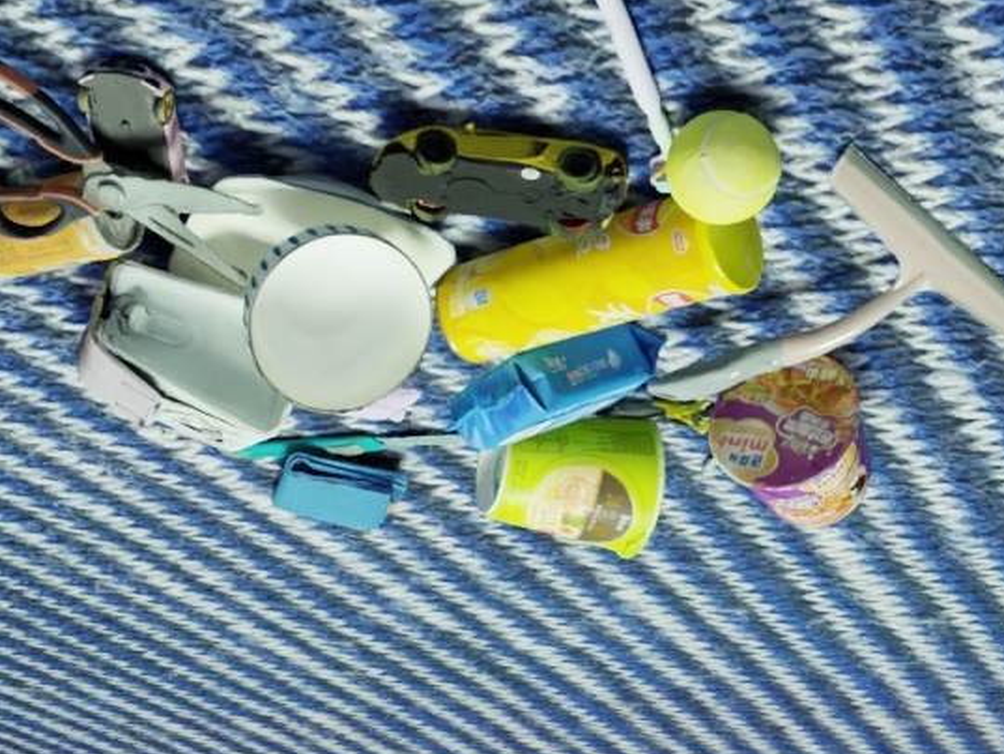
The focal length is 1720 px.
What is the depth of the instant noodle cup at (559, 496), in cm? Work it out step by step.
Edges: (476, 486), (663, 486)
Physical size: about 14.4 cm
Size in pixels = 663 - 476 = 187 px
Distance = focal length * physical size / size in pixels = 1720 * 14.4 / 187 = 132.4 cm
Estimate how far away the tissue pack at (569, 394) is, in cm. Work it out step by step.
Edges: (451, 413), (664, 342)
Physical size: about 15.8 cm
Size in pixels = sqrt((664 - 451)^2 + (413 - 342)^2) = 225 px
Distance = focal length * physical size / size in pixels = 1720 * 15.8 / 225 = 120.8 cm
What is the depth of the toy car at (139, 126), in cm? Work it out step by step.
Edges: (130, 54), (130, 173)
Physical size: about 7.1 cm
Size in pixels = 173 - 54 = 119 px
Distance = focal length * physical size / size in pixels = 1720 * 7.1 / 119 = 102.6 cm
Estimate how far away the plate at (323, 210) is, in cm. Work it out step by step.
Edges: (171, 257), (455, 255)
Physical size: about 18.6 cm
Size in pixels = sqrt((455 - 171)^2 + (257 - 255)^2) = 284 px
Distance = focal length * physical size / size in pixels = 1720 * 18.6 / 284 = 112.6 cm
